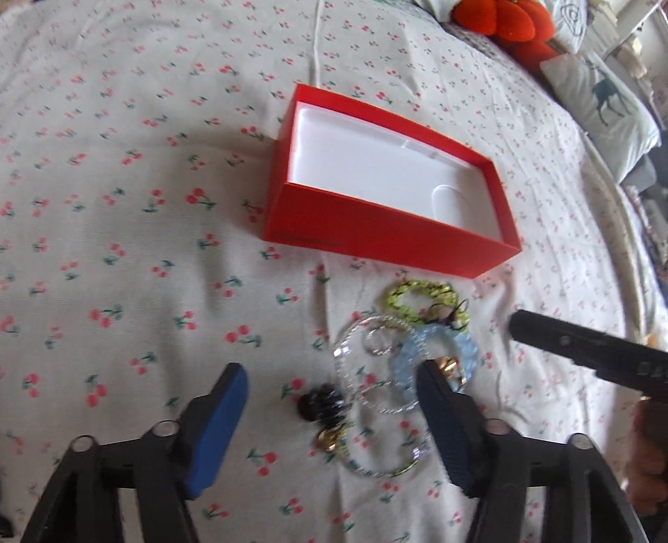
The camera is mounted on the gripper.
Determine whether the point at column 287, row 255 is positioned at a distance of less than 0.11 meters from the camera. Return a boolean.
false
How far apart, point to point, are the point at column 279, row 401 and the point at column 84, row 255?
about 0.145 meters
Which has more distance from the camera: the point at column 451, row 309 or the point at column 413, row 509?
the point at column 451, row 309
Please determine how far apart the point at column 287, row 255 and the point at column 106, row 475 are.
about 0.156 meters
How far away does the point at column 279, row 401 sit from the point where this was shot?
about 0.155 meters
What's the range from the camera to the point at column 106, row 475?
about 0.053 meters
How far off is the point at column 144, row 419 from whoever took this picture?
about 0.125 meters
